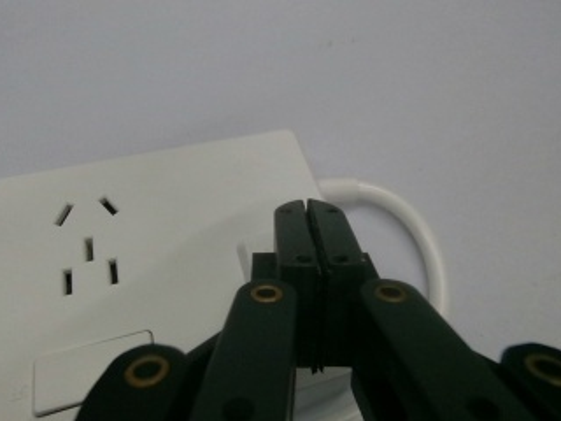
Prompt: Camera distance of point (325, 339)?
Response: In this image, the depth of point (325, 339) is roughly 3.2 in.

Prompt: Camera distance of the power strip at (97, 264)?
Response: In this image, the depth of the power strip at (97, 264) is roughly 4.3 in.

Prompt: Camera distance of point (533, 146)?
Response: In this image, the depth of point (533, 146) is roughly 7.5 in.

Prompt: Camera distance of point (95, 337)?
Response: In this image, the depth of point (95, 337) is roughly 3.9 in.

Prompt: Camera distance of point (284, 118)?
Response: In this image, the depth of point (284, 118) is roughly 7.2 in.

